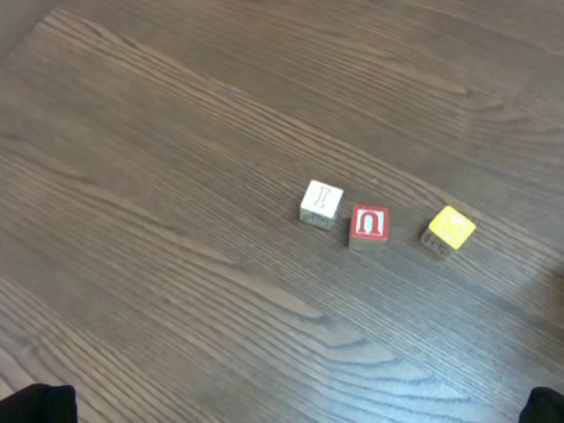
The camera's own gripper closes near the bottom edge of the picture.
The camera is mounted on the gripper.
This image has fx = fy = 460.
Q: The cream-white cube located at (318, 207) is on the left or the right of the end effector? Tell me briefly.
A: Right, as far as I can tell.
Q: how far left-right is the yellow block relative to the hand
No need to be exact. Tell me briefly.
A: Something like 14 cm to the right.
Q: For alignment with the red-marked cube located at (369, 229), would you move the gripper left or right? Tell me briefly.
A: I'm going with right.
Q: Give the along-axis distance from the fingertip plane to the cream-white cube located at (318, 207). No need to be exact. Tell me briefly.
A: 30 cm from the fingertips.
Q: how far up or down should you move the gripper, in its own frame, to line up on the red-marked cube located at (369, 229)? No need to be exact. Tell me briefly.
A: Move 8 cm down.
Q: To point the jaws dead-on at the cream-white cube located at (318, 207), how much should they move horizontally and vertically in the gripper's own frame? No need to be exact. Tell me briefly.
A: Move 3 cm to the right and 7 cm down.
